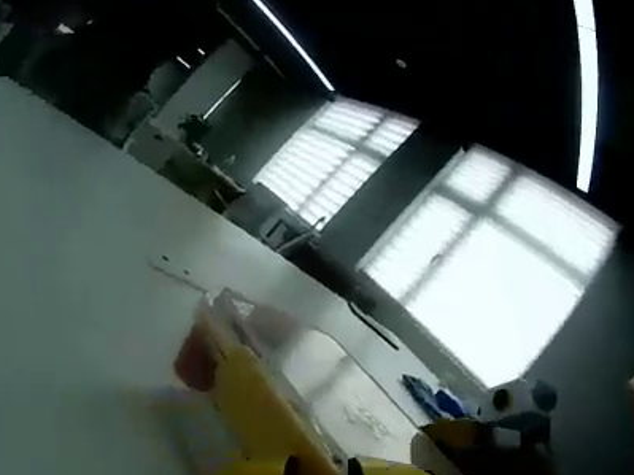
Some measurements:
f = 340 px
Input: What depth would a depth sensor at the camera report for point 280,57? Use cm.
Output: 503
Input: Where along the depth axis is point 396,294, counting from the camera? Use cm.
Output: 275
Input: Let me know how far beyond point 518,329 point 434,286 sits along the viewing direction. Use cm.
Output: 55
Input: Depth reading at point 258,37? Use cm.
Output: 477
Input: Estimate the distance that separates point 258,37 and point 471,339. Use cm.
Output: 523
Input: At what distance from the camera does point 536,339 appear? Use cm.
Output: 193
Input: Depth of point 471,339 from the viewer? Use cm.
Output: 221
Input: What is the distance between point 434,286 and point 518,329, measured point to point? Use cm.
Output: 78
